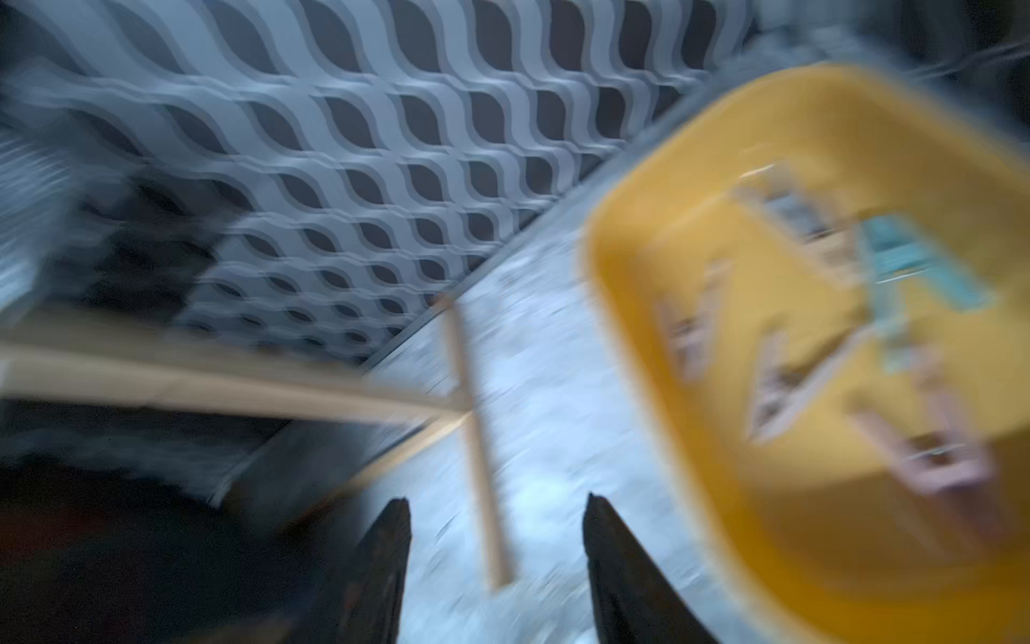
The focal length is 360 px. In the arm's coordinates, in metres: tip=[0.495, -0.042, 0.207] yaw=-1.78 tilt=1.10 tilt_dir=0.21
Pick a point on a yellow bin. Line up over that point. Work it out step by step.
Yellow bin: pixel (845, 562)
Spot straight below the gripper: (504, 522)
Gap right in the image ~ 0.066 m
Gap up in the image ~ -0.015 m
Image right, in the arm's axes = (cos(yaw), sin(yaw)) = (cos(-1.78), sin(-1.78)) = (-0.208, -0.978)
Image up, in the arm's axes = (-sin(yaw), cos(yaw)) = (0.978, -0.208)
Move = gap right * image right + gap up * image up = 0.066 * (-0.208, -0.978) + (-0.015) * (0.978, -0.208) = (-0.028, -0.061) m
Goal = tip + move = (0.495, -0.042) + (-0.028, -0.061) = (0.467, -0.103) m
Length of the move = sqrt((-0.028)**2 + (-0.061)**2) = 0.067 m
Lined up to begin with (within 0.02 m)? 0.067 >= 0.02, so no
